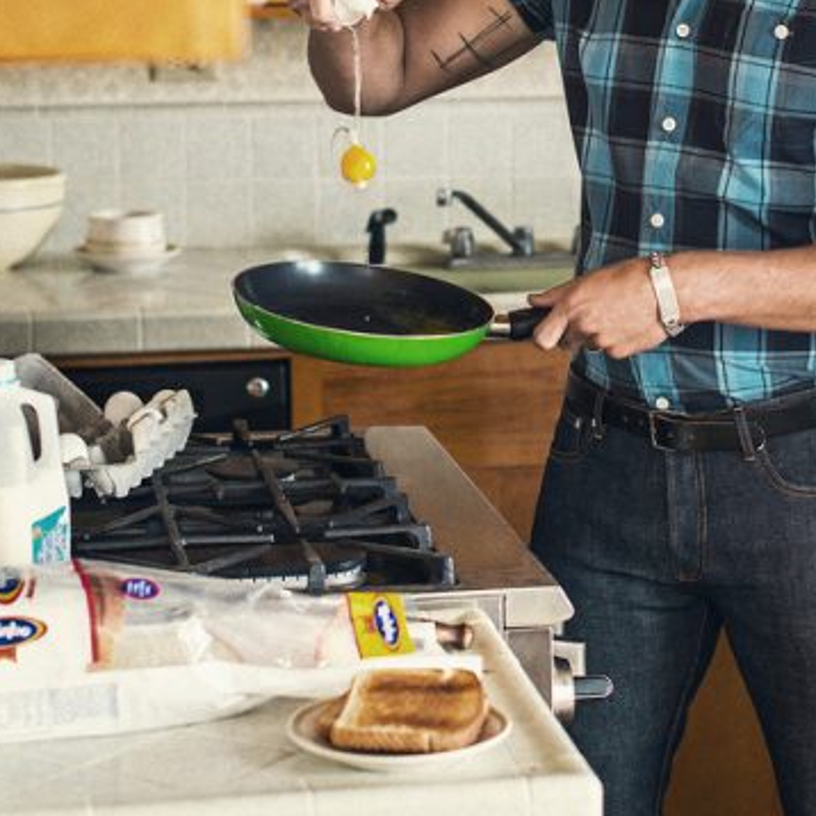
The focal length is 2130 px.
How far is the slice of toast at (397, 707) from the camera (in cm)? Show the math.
Endpoints: (331, 716), (489, 713)
True size ~ 10.5 cm
Size in pixels = sqrt((489 - 331)**2 + (716 - 713)**2) = 158 px
Depth = focal length * true size / size in pixels = 2130 * 10.5 / 158 = 141.6 cm
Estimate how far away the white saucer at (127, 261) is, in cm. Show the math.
Endpoints: (76, 253), (180, 255)
True size ~ 17.5 cm
Size in pixels = sqrt((180 - 76)**2 + (255 - 253)**2) = 104 px
Depth = focal length * true size / size in pixels = 2130 * 17.5 / 104 = 358.4 cm
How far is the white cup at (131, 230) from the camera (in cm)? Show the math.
Endpoints: (85, 232), (166, 232)
True size ~ 13.6 cm
Size in pixels = 166 - 85 = 81 px
Depth = focal length * true size / size in pixels = 2130 * 13.6 / 81 = 357.6 cm
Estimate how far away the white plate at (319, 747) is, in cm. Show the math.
Endpoints: (286, 727), (508, 737)
True size ~ 14.5 cm
Size in pixels = sqrt((508 - 286)**2 + (737 - 727)**2) = 222 px
Depth = focal length * true size / size in pixels = 2130 * 14.5 / 222 = 139.1 cm
